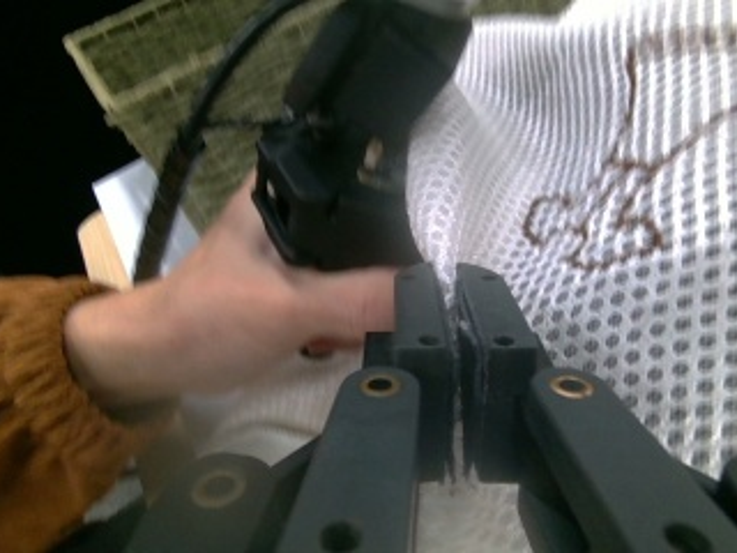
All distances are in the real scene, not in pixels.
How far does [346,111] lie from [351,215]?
0.027 m

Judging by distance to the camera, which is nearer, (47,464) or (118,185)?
(47,464)

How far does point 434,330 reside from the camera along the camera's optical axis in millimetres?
83

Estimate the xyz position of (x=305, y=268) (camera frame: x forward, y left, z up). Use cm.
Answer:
(15.0, 1.8, 0.2)

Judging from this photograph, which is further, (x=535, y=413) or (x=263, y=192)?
(x=263, y=192)

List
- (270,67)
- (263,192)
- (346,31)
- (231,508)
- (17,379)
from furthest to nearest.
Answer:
(270,67) > (17,379) > (263,192) > (346,31) > (231,508)

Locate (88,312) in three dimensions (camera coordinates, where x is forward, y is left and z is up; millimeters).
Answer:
(193, 104, -13)

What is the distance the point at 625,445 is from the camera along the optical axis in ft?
0.188

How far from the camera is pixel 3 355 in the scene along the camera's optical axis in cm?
19.0

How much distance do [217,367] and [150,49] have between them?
0.428 m

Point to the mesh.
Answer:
(719,300)

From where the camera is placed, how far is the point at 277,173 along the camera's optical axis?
0.456ft

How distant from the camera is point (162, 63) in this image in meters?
0.494

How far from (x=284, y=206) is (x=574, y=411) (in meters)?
0.104

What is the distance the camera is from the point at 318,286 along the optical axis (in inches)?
5.86

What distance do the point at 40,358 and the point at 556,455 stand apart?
0.194 m

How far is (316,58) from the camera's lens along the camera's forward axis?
12.9 centimetres

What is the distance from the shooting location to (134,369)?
0.184 metres
